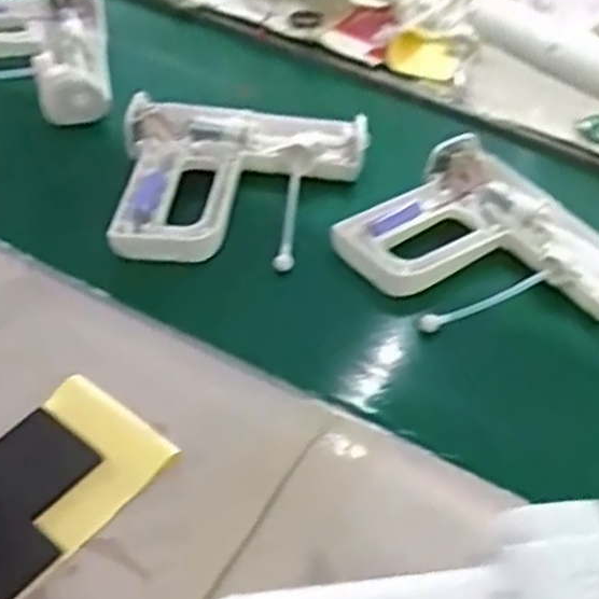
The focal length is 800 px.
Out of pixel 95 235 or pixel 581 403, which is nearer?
pixel 581 403

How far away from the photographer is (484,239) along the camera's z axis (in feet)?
2.213

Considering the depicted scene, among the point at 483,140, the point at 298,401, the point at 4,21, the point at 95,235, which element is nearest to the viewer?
the point at 298,401

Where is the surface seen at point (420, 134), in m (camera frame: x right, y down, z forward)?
(0.118, -0.160, 0.790)

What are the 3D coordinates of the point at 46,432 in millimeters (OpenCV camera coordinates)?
(-168, 89, 539)

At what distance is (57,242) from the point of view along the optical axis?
1132mm

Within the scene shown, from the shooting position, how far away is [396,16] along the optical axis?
92.9 centimetres

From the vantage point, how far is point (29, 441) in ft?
1.755

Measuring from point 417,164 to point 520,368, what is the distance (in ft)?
0.684

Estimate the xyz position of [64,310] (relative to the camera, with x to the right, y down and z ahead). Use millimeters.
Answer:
(-178, 9, 621)

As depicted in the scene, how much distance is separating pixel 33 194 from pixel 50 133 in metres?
0.142

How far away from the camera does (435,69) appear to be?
0.874 metres

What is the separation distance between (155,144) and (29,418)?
0.994 ft

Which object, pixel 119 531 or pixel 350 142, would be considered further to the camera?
pixel 350 142

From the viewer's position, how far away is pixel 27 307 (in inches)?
24.57

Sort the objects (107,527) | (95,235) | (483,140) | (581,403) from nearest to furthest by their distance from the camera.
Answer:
(107,527) < (581,403) < (483,140) < (95,235)

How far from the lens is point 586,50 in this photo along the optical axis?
3.017 feet

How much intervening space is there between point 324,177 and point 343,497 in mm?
332

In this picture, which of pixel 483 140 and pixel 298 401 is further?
pixel 483 140

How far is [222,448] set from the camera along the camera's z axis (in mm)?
543

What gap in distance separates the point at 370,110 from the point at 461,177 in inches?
6.46

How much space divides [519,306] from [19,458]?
400 mm

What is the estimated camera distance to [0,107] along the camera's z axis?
877 mm
